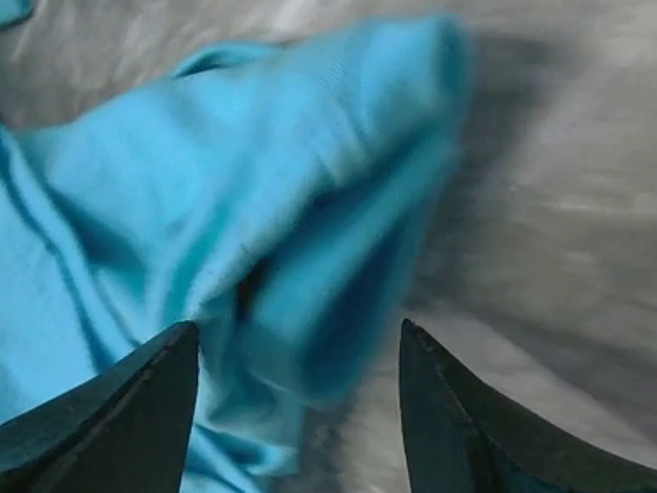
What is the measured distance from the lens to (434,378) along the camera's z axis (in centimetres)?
10.6

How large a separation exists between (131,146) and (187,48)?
0.04m

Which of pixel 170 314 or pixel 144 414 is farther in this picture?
pixel 170 314

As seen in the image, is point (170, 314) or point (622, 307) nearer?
point (622, 307)

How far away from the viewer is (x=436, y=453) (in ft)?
0.32

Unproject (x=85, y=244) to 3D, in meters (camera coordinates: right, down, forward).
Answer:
(-0.075, 0.000, 0.203)

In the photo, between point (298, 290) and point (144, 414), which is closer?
point (144, 414)

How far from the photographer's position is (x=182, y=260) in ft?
0.52

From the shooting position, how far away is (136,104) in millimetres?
188

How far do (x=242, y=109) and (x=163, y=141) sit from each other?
1.33 inches

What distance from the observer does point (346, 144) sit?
12.9 cm

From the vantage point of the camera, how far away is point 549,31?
0.13 m

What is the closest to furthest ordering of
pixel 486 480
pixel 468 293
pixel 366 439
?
pixel 486 480 < pixel 468 293 < pixel 366 439

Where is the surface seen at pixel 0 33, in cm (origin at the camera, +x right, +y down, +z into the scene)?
(-13.9, -9.0, 27.9)

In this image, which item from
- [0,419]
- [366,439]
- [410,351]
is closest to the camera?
[410,351]

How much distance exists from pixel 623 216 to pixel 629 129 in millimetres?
17

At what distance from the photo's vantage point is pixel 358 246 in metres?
0.14

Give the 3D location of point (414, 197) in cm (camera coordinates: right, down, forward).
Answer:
(1.8, -1.0, 13.8)

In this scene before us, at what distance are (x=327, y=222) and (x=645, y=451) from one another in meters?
0.08

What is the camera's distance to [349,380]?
157 mm

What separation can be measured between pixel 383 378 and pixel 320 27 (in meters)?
0.10

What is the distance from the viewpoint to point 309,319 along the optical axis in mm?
144

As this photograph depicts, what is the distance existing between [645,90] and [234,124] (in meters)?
0.09
